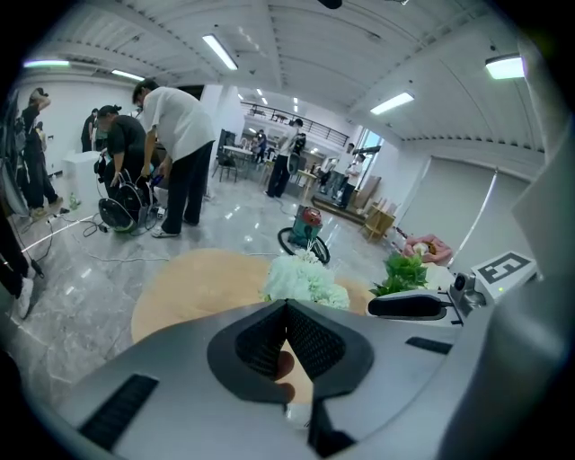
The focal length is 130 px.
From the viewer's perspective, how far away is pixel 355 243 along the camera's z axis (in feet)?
7.65

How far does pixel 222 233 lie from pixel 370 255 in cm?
230.1

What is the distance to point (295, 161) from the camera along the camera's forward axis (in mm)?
2652

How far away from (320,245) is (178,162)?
5.839ft

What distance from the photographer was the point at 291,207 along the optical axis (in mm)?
2847

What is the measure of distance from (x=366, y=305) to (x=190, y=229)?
160.8 cm

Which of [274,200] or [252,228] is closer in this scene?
[252,228]

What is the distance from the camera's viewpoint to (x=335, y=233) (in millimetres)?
2424

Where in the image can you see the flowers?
(301, 280)

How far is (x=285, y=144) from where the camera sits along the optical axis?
251.3 centimetres

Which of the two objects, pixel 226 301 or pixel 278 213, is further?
pixel 278 213

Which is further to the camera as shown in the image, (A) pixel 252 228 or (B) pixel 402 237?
(B) pixel 402 237

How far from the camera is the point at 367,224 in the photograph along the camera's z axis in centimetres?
273.3

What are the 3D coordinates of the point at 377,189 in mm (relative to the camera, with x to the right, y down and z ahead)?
(2783, -1289, 3608)

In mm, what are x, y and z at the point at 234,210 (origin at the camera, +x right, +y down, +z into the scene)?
(-779, -302, 1915)

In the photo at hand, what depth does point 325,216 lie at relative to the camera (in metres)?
3.03

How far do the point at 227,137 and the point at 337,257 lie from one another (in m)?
4.78

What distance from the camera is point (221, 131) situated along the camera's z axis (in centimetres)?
342.6
